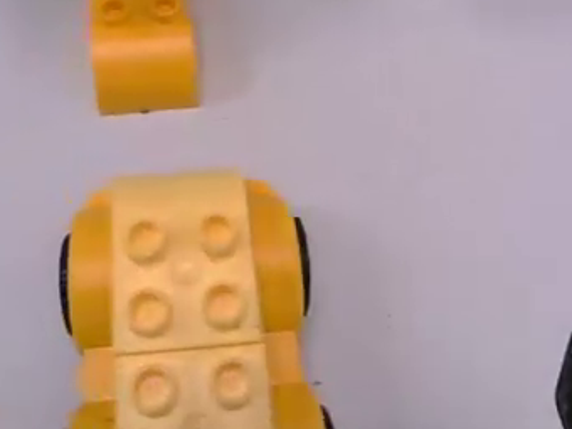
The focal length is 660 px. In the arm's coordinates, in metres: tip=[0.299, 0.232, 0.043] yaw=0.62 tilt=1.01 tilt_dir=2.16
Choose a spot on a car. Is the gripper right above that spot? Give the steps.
Car: at (192, 359)
Going straight down, the gripper lands at: (232, 419)
Offset right in the picture ≈ -0.008 m
Offset up in the picture ≈ 0.011 m
Picture right, in the arm's axes = (cos(yaw), sin(yaw)) = (cos(0.62), sin(0.62)) = (0.814, 0.581)
Picture up, in the arm's axes = (-sin(yaw), cos(yaw)) = (-0.581, 0.814)
Move = offset right * picture right + offset up * picture up = -0.008 * (0.814, 0.581) + 0.011 * (-0.581, 0.814) = (-0.013, 0.004) m
Target = tip + move = (0.299, 0.232) + (-0.013, 0.004) = (0.286, 0.236) m
Length of the move = sqrt((-0.013)^2 + 0.004^2) = 0.014 m
Lined up (within 0.02 m)? 0.014 < 0.02, so yes
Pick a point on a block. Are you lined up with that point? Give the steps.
Block: at (145, 41)
Going straight down, the gripper lands at: (232, 419)
Offset right in the picture ≈ -0.025 m
Offset up in the picture ≈ 0.109 m
Picture right, in the arm's axes = (cos(yaw), sin(yaw)) = (cos(0.62), sin(0.62)) = (0.814, 0.581)
Picture up, in the arm's axes = (-sin(yaw), cos(yaw)) = (-0.581, 0.814)
Move = offset right * picture right + offset up * picture up = -0.025 * (0.814, 0.581) + 0.109 * (-0.581, 0.814) = (-0.084, 0.074) m
Target = tip + move = (0.299, 0.232) + (-0.084, 0.074) = (0.215, 0.306) m
Length of the move = sqrt((-0.084)^2 + 0.074^2) = 0.112 m
Lined up (within 0.02 m)? 0.112 >= 0.02, so no
